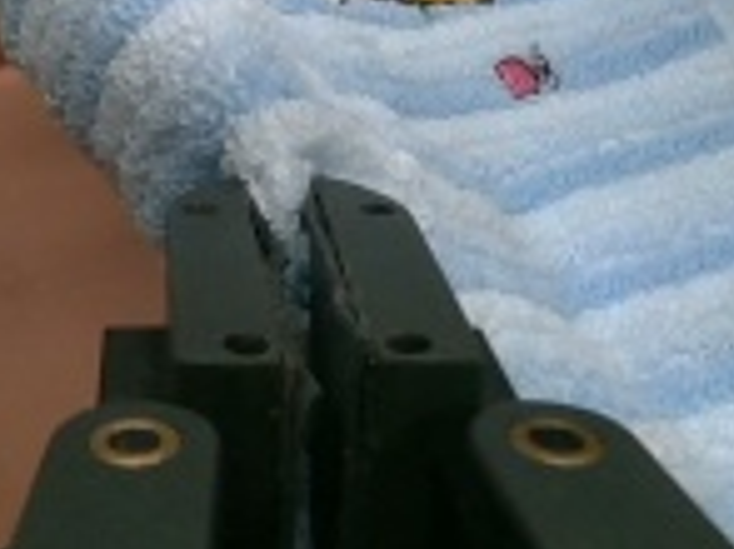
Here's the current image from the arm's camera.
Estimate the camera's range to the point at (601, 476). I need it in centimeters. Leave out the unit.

7.1

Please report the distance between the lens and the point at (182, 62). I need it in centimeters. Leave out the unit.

11.9

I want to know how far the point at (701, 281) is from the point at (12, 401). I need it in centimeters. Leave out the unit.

15.0

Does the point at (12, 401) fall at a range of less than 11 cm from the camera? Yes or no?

No

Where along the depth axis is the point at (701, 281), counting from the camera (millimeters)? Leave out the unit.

181

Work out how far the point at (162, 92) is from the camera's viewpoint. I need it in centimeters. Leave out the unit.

12.0

